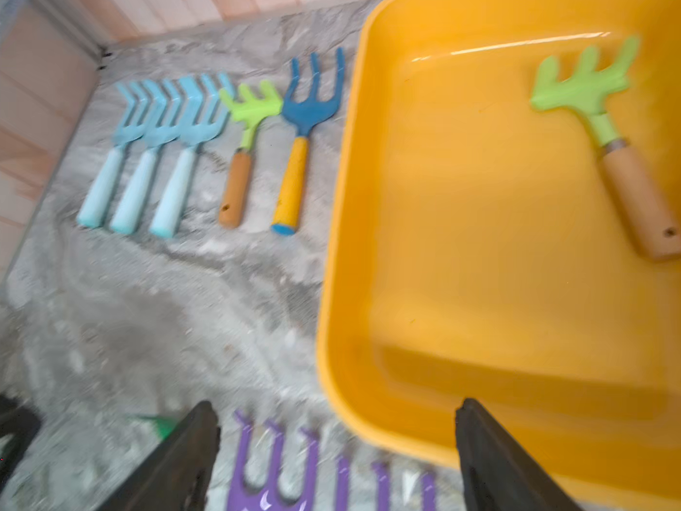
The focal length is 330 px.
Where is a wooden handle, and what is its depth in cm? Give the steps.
Position in the image: (660, 239)
Opposite edges: (612, 149), (670, 257)
Apparent size = √((670 - 612)² + (257 - 149)²) = 123 px
Real size ≈ 8.3 cm
Distance = focal length · real size / apparent size = 330 · 8.3 / 123 = 22.3 cm
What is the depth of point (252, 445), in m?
0.28
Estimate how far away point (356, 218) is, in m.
0.26
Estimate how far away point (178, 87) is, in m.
0.49
